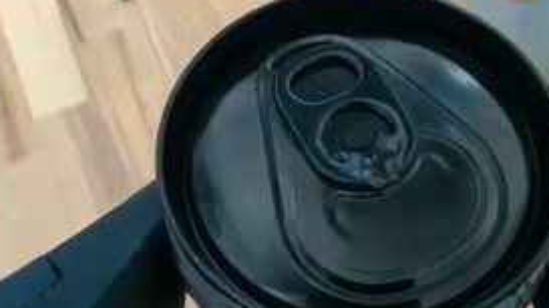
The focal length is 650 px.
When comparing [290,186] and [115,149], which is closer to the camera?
[290,186]

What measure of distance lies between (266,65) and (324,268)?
0.100 ft

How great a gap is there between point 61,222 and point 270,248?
38.1 centimetres

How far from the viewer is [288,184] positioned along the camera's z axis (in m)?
0.088

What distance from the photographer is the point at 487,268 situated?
8.2 cm

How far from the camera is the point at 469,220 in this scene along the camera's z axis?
84 mm

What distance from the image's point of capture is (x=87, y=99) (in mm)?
475

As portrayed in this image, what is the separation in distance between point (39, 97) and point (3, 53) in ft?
0.166

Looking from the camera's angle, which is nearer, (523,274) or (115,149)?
(523,274)

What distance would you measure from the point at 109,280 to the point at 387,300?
1.30 inches

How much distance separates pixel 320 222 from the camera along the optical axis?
8.5 centimetres

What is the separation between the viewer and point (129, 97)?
1.563 feet

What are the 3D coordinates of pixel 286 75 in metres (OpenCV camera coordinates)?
(0.002, -0.011, 0.093)

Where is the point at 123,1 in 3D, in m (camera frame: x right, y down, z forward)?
(-0.119, -0.121, 0.511)

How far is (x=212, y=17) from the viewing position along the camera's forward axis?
329 millimetres

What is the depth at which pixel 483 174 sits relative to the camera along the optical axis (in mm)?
87

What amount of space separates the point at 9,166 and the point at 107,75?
9.2cm

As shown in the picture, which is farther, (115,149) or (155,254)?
(115,149)

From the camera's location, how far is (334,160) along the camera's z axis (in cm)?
8.7

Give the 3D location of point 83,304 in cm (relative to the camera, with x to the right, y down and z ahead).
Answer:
(-1.9, 1.5, 6.7)
